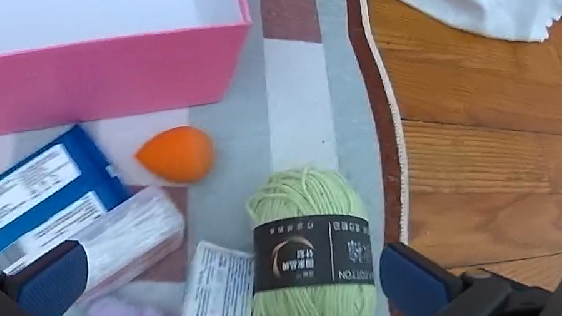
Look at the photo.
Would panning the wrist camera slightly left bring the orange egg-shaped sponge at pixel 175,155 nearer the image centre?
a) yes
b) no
a)
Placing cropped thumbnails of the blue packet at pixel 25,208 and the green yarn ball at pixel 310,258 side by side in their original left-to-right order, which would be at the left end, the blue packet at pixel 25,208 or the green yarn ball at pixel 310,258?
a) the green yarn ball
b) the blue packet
b)
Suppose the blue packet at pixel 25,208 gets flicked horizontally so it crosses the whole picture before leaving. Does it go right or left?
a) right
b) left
a)
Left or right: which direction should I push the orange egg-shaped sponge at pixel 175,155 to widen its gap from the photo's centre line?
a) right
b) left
b)
